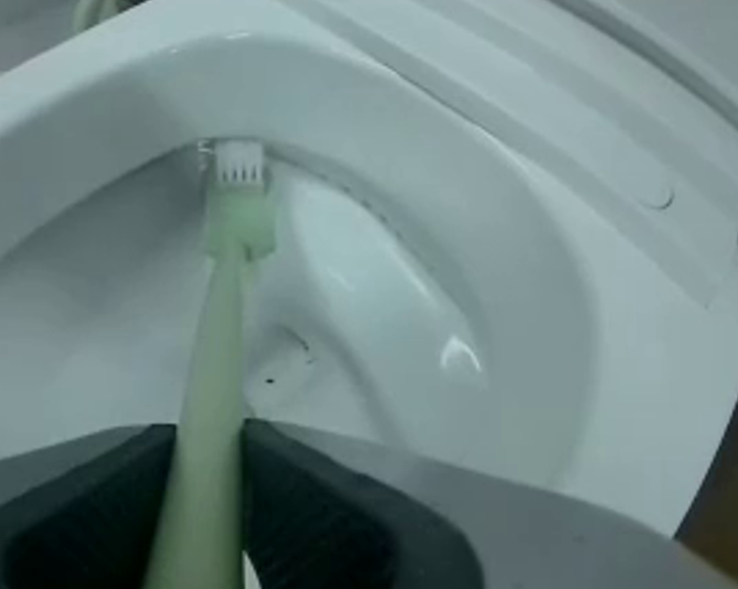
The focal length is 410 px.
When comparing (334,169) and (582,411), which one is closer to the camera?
(582,411)

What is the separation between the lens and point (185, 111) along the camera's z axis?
0.212 m

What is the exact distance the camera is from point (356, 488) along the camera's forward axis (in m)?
0.081

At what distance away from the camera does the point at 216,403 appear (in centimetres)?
11.1

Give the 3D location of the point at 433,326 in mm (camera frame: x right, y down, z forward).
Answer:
(44, 21, 296)

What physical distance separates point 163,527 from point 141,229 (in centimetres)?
23.5

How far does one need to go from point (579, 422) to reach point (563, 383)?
23 millimetres

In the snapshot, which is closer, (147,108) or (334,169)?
(147,108)

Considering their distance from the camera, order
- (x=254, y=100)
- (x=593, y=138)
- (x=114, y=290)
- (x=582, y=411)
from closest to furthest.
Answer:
(x=582, y=411) → (x=593, y=138) → (x=254, y=100) → (x=114, y=290)

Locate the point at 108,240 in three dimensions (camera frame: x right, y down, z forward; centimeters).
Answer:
(-18.0, -3.4, 25.2)

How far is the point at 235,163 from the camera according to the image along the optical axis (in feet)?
0.790

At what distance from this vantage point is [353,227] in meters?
0.313

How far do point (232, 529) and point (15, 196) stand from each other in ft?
0.640

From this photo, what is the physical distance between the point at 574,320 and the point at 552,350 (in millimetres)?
18

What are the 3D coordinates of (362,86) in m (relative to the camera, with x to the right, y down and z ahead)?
(0.001, -0.111, 0.213)

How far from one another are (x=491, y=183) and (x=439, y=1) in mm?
101

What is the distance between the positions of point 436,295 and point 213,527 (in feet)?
0.741

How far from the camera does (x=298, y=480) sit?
0.286 feet

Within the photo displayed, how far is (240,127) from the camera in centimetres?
23.9

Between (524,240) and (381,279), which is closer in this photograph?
(524,240)

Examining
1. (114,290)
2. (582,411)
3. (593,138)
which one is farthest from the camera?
(114,290)

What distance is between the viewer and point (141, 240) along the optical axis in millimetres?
269

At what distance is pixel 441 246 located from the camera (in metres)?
0.256
